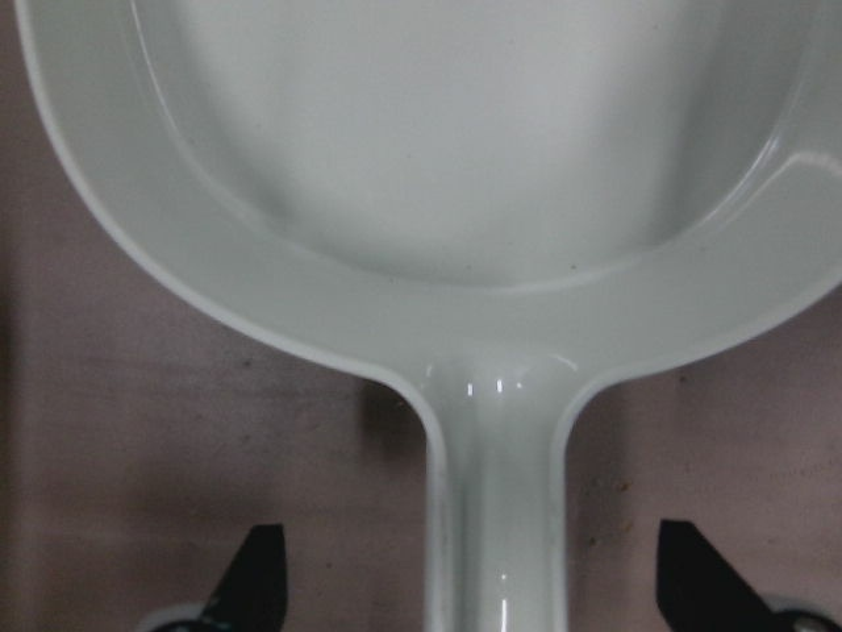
L/R offset from the fingertips to the dustpan handle at x=499, y=527 (centimetres; positive means left):
-0.5
lens-to-dustpan handle at x=499, y=527 distance (centimetres):
13.3
Image-frame vertical shift to point the fingers at the dustpan handle at x=499, y=527:
up
